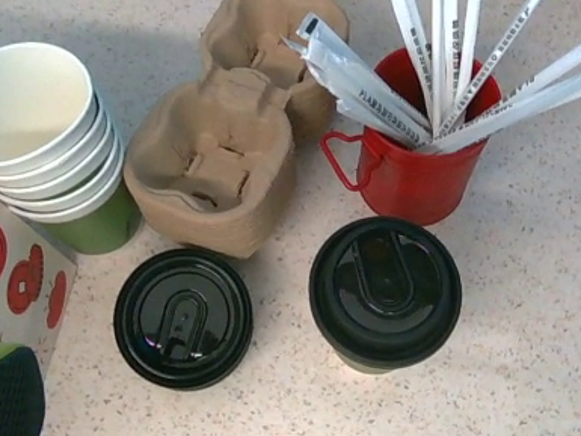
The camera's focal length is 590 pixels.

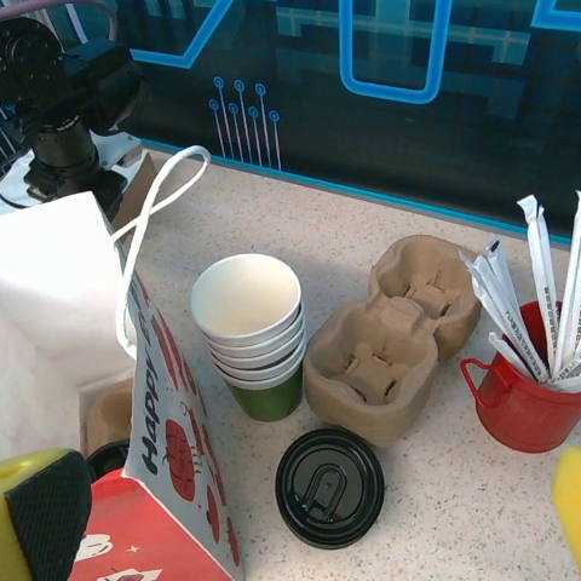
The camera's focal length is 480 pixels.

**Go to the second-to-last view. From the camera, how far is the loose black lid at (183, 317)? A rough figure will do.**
Roughly 40 cm

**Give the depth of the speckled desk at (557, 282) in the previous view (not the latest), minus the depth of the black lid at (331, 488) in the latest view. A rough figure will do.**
6 cm

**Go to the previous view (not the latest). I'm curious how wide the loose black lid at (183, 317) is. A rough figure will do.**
Roughly 9 cm

